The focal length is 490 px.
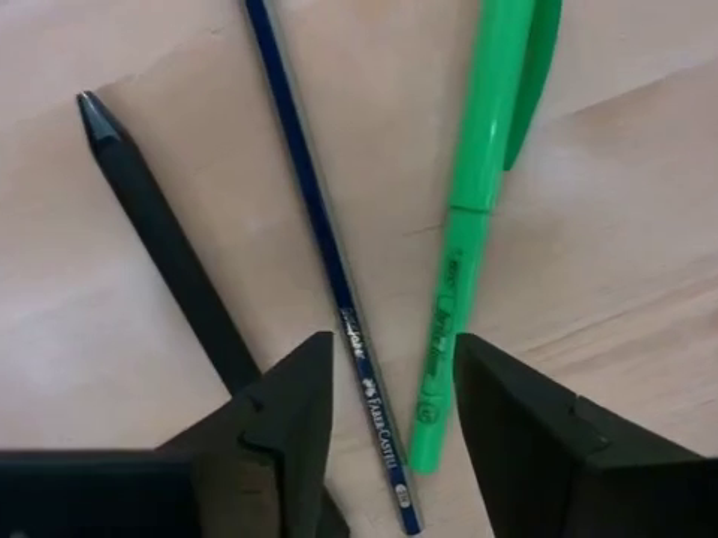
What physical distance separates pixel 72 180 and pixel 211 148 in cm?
3.6

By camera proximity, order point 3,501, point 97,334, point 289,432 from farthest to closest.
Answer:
point 97,334 → point 289,432 → point 3,501

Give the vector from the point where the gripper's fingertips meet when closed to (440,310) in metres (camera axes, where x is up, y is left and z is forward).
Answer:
(0.010, -0.011, 0.013)

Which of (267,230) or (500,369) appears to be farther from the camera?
(267,230)

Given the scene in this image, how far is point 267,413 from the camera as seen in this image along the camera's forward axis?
0.224 feet

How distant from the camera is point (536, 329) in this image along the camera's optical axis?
13.3 cm

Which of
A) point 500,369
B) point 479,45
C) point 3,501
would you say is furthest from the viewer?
point 479,45

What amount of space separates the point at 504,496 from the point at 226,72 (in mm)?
107

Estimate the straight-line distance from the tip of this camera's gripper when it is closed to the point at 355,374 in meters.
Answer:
0.03

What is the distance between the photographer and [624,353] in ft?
0.45

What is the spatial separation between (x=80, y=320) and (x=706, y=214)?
169 millimetres

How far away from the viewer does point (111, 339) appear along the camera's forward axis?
0.435 ft

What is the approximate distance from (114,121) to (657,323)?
150 millimetres

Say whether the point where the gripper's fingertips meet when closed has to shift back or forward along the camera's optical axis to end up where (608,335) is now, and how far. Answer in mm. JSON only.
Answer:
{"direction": "forward", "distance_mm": 25}

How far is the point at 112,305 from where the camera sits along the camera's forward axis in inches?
5.11

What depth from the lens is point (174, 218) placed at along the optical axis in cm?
12.0

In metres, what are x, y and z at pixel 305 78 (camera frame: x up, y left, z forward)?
(0.045, 0.013, 0.115)

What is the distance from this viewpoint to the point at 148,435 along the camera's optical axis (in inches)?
5.58

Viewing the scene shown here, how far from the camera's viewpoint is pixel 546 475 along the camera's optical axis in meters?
0.07

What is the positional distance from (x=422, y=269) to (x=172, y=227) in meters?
0.06

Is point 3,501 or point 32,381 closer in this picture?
point 3,501

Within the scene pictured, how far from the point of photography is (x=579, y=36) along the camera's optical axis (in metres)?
0.11

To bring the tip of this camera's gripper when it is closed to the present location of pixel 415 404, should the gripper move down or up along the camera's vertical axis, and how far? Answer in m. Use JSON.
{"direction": "down", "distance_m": 0.019}

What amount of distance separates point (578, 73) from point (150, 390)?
140 mm

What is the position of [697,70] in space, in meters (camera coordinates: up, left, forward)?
(0.048, -0.082, 0.117)

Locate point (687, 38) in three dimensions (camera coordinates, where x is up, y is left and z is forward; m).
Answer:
(0.055, -0.078, 0.115)

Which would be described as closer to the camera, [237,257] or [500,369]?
[500,369]
